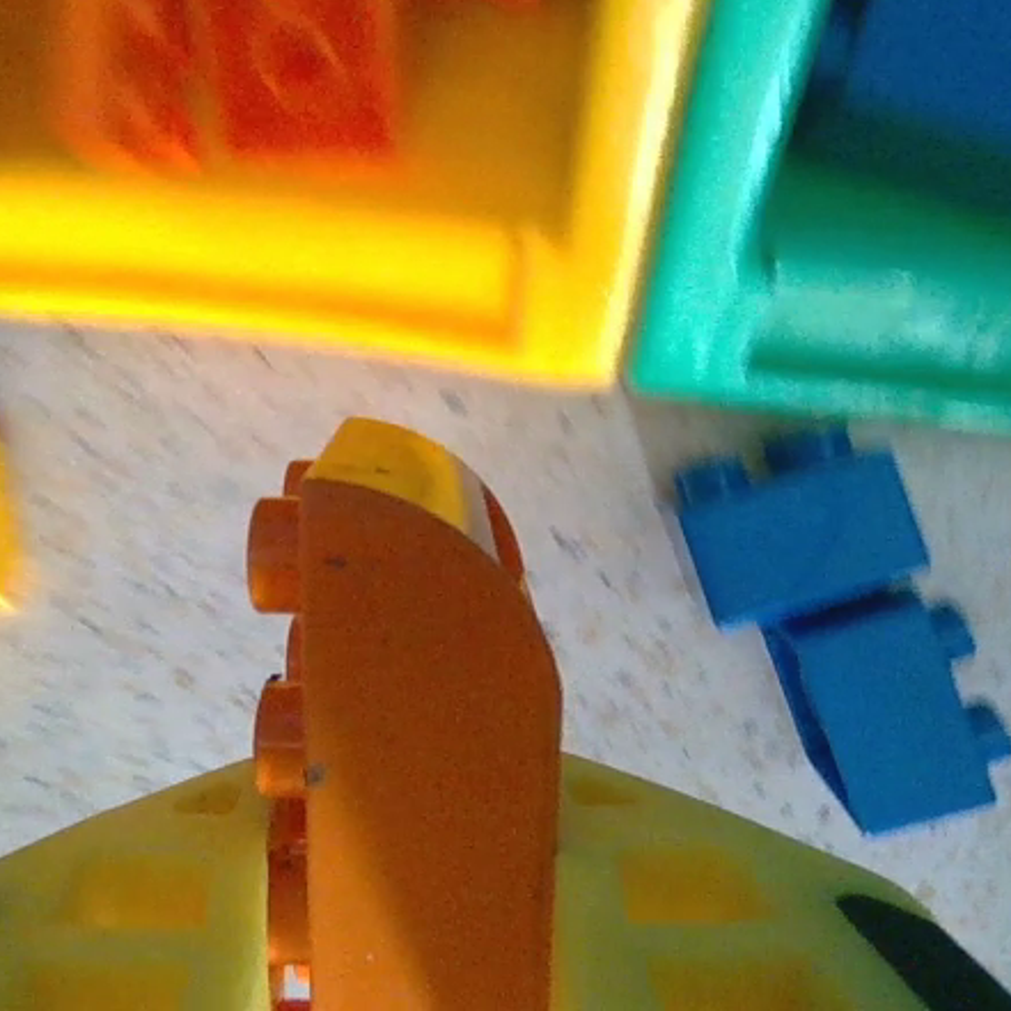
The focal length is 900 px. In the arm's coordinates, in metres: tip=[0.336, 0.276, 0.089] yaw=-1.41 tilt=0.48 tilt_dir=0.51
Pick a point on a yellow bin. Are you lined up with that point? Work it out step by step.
Yellow bin: at (278, 255)
Spot straight below the gripper: (406, 803)
Offset right in the image ≈ -0.026 m
Offset up in the image ≈ 0.066 m
Image right, in the arm's axes = (cos(yaw), sin(yaw)) = (cos(-1.41), sin(-1.41)) = (0.160, -0.987)
Image up, in the arm's axes = (-sin(yaw), cos(yaw)) = (0.987, 0.160)
Move = offset right × image right + offset up × image up = -0.026 × (0.160, -0.987) + 0.066 × (0.987, 0.160) = (0.061, 0.036) m
Goal = tip + move = (0.336, 0.276) + (0.061, 0.036) = (0.397, 0.312) m
Distance to move = √(0.061² + 0.036²) = 0.071 m
Lined up (within 0.02 m)? 0.071 ≥ 0.02, so no
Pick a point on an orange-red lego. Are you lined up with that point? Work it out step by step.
Orange-red lego: at (413, 693)
Spot straight below the gripper: (406, 803)
Offset right in the image ≈ 0.004 m
Offset up in the image ≈ 0.017 m
Image right, in the arm's axes = (cos(yaw), sin(yaw)) = (cos(-1.41), sin(-1.41)) = (0.160, -0.987)
Image up, in the arm's axes = (-sin(yaw), cos(yaw)) = (0.987, 0.160)
Move = offset right × image right + offset up × image up = 0.004 × (0.160, -0.987) + 0.017 × (0.987, 0.160) = (0.017, -0.001) m
Goal = tip + move = (0.336, 0.276) + (0.017, -0.001) = (0.353, 0.275) m
Distance to move = √(0.017² + (-0.001)²) = 0.017 m
Lined up (within 0.02 m)? 0.017 < 0.02, so yes
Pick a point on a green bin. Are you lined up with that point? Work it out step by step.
Green bin: at (734, 255)
Spot straight below the gripper: (406, 803)
Offset right in the image ≈ 0.037 m
Offset up in the image ≈ 0.061 m
Image right, in the arm's axes = (cos(yaw), sin(yaw)) = (cos(-1.41), sin(-1.41)) = (0.160, -0.987)
Image up, in the arm's axes = (-sin(yaw), cos(yaw)) = (0.987, 0.160)
Move = offset right × image right + offset up × image up = 0.037 × (0.160, -0.987) + 0.061 × (0.987, 0.160) = (0.066, -0.027) m
Goal = tip + move = (0.336, 0.276) + (0.066, -0.027) = (0.402, 0.249) m
Distance to move = √(0.066² + (-0.027)²) = 0.071 m
Lined up (within 0.02 m)? 0.071 ≥ 0.02, so no
